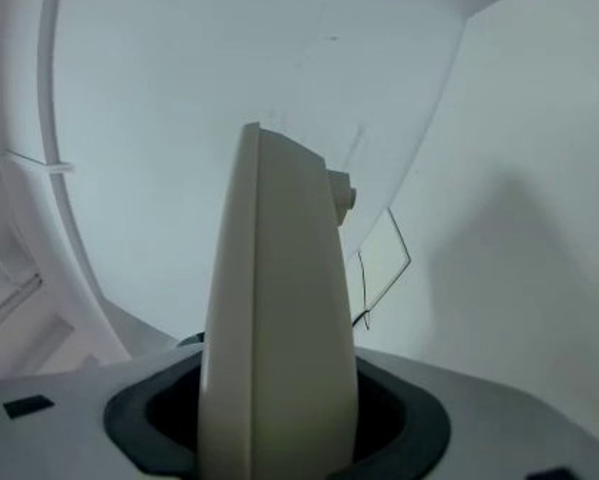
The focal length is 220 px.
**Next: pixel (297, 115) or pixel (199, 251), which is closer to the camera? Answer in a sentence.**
For pixel (297, 115) versus pixel (199, 251), closer to the camera is pixel (297, 115).

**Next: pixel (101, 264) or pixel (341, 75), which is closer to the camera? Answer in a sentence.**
For pixel (101, 264) versus pixel (341, 75), closer to the camera is pixel (341, 75).

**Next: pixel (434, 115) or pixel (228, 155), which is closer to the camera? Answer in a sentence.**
For pixel (434, 115) versus pixel (228, 155), closer to the camera is pixel (434, 115).

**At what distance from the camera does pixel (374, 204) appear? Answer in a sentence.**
By my estimate, pixel (374, 204) is 55.9 cm from the camera.

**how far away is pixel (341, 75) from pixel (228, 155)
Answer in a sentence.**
The segment joining pixel (228, 155) and pixel (341, 75) has a length of 35.6 cm.

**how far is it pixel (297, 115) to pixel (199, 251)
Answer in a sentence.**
The straight-line distance between pixel (297, 115) and pixel (199, 251) is 59.6 cm.

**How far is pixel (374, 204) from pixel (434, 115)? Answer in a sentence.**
Taking depth into account, pixel (374, 204) and pixel (434, 115) are 25.8 cm apart.

